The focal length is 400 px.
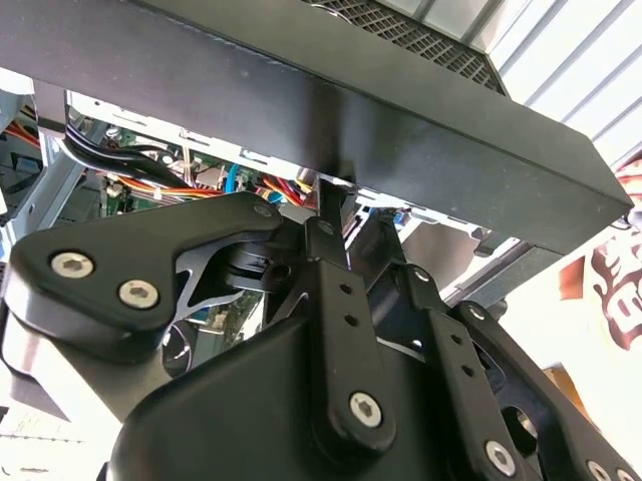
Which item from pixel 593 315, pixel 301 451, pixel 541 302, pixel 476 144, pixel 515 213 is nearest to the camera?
pixel 301 451

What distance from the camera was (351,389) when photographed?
65 mm

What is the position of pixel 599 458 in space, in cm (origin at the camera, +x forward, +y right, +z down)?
(7.9, 5.6, 4.4)

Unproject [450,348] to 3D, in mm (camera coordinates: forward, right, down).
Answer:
(88, 29, 24)

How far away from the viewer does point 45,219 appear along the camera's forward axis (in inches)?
9.50

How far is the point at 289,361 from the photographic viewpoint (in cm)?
7.3

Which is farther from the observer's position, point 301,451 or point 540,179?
point 540,179

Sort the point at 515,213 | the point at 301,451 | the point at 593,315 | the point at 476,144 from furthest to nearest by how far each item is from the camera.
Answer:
1. the point at 593,315
2. the point at 515,213
3. the point at 476,144
4. the point at 301,451

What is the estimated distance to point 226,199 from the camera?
10.8cm

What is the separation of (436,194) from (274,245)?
0.079m

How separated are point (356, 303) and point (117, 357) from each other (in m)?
0.048

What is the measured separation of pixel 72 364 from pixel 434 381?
0.067 metres

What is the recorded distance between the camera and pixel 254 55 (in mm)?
115

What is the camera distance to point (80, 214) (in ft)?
1.205

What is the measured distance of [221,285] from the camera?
10.6cm

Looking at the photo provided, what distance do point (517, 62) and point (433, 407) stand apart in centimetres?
29.6

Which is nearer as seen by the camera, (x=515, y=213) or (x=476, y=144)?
(x=476, y=144)

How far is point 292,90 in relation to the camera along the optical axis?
0.406 feet

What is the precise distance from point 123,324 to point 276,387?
0.027 meters

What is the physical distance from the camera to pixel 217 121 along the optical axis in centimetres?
13.2

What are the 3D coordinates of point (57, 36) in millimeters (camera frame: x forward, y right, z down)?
(111, -74, -57)

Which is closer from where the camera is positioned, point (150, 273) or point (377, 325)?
point (150, 273)

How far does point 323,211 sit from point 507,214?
85 mm
